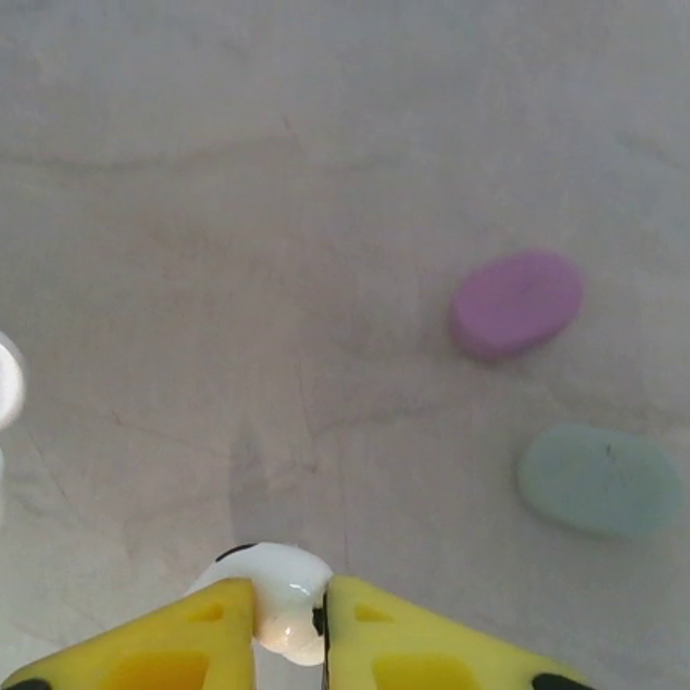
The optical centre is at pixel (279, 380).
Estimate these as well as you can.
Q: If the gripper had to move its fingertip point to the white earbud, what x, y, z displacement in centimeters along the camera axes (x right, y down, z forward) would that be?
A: (0.0, -0.3, 0.0)
